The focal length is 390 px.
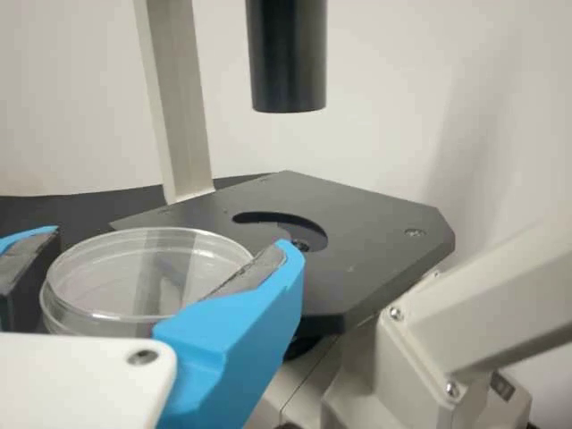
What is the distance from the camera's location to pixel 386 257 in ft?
0.692

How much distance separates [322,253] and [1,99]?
828 mm

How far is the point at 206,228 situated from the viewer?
0.811 feet

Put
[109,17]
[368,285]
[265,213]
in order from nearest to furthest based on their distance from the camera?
[368,285] < [265,213] < [109,17]

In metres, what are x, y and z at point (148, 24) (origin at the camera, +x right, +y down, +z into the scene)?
(-0.098, -0.134, 0.279)

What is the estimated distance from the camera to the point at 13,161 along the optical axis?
32.02 inches

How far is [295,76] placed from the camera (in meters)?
0.199

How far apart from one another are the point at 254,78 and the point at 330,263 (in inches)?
4.18

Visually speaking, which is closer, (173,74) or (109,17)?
(173,74)

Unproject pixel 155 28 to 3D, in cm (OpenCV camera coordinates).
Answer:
(-9.4, -13.3, 28.3)

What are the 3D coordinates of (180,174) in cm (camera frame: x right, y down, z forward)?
(-8.9, -3.3, 32.7)

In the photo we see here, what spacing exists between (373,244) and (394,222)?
34 mm

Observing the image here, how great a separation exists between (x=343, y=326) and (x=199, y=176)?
0.696 feet

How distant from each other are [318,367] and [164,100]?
0.223m

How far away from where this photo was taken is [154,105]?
0.308 metres

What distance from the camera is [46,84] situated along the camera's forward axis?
75.5cm

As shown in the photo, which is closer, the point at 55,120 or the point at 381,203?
the point at 381,203

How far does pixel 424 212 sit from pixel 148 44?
9.07 inches

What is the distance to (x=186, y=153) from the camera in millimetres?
325

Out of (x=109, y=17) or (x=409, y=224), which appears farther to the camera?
(x=109, y=17)

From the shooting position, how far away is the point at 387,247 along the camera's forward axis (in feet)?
0.725

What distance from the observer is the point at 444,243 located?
0.746 feet

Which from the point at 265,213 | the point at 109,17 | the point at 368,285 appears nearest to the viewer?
the point at 368,285
